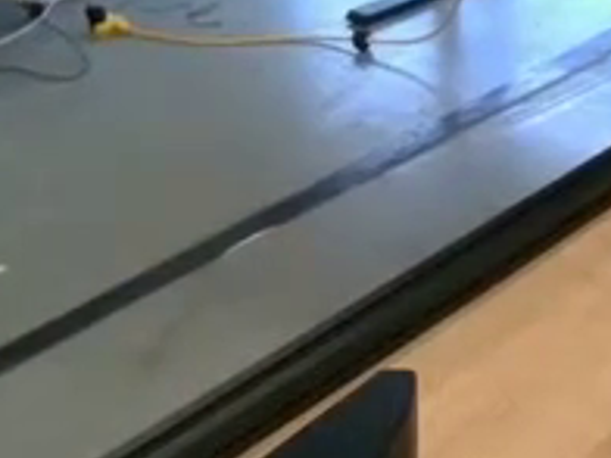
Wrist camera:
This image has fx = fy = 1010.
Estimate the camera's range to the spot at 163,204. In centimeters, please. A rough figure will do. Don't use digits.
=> Two hundred thirty-nine centimetres
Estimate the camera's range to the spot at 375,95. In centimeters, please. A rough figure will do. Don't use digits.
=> Two hundred seventy-five centimetres
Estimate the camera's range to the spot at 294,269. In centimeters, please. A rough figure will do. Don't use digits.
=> Two hundred ten centimetres
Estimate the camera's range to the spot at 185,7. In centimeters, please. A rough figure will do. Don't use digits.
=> Three hundred forty-three centimetres
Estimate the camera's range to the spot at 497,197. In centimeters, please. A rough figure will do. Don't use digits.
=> Two hundred twenty-three centimetres
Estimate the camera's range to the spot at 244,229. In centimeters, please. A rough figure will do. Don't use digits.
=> Two hundred twenty-five centimetres
